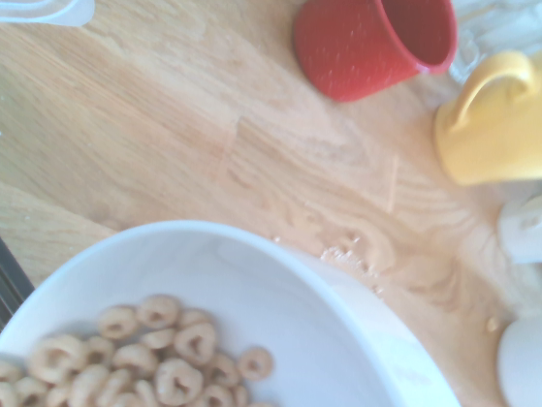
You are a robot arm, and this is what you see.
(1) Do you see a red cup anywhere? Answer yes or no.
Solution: yes
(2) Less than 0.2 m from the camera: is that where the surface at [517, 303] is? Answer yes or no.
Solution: no
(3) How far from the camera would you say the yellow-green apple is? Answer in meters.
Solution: yellow-green apple not found
